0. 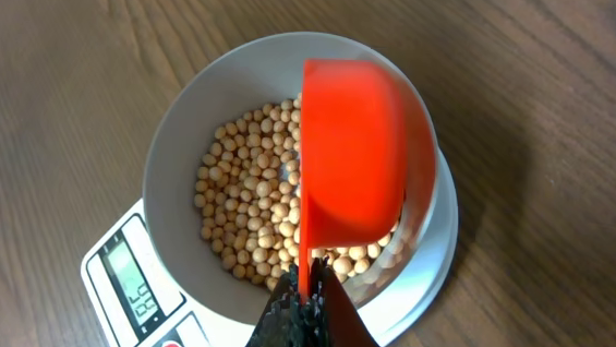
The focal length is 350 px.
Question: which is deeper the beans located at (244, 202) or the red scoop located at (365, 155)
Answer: beans

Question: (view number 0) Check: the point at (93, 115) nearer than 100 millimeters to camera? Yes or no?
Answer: No.

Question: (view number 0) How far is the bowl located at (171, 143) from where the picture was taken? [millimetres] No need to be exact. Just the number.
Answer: 161

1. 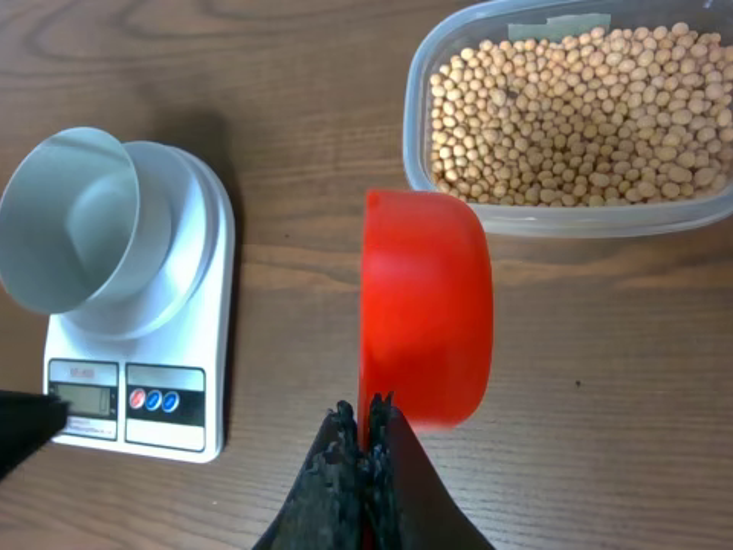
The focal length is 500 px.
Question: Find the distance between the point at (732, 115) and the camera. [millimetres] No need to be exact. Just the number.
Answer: 224

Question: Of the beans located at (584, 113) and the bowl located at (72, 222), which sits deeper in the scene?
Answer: bowl

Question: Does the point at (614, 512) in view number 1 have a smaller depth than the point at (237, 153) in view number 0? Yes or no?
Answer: No.

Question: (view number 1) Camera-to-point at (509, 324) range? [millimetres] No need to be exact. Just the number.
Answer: 291

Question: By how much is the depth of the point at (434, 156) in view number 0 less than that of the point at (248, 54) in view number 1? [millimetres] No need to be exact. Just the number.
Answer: 260

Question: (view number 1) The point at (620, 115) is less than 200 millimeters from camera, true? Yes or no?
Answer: No.

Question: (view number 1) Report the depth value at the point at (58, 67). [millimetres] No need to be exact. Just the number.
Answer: 446

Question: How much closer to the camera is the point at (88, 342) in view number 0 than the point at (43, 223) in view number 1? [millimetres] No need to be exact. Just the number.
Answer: 110

